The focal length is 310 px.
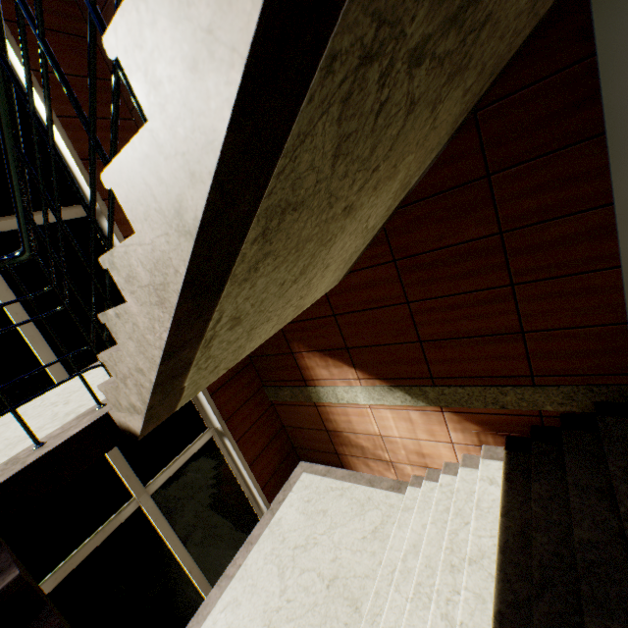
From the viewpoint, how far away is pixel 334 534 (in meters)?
4.43

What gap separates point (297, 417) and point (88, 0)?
213 inches

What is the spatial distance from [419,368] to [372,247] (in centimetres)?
157

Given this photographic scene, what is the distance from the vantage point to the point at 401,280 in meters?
3.44

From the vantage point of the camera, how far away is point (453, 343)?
11.3ft

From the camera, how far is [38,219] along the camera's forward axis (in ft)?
11.7

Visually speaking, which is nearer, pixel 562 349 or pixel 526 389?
pixel 562 349

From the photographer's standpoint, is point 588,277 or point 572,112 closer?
point 572,112

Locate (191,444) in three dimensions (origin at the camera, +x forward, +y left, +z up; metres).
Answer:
(4.59, 1.79, -1.92)

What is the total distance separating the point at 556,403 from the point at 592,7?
313 centimetres

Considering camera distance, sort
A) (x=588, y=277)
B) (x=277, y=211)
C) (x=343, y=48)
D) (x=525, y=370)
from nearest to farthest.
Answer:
(x=343, y=48) < (x=277, y=211) < (x=588, y=277) < (x=525, y=370)

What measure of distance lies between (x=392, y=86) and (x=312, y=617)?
4953mm

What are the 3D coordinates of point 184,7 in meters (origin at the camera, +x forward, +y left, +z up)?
(0.54, 0.22, 0.53)

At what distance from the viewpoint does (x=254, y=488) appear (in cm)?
515

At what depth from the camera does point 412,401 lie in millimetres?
4039

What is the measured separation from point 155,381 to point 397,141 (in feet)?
5.10

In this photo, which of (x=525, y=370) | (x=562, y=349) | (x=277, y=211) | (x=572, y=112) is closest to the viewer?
(x=277, y=211)

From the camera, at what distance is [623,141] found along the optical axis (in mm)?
2154

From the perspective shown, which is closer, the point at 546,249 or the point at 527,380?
the point at 546,249

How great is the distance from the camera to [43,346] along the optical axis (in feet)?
11.2

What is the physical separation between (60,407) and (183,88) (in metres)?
2.60

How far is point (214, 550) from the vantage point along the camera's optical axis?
4652 mm

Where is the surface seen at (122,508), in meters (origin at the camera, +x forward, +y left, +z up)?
(3.80, 2.32, -2.36)
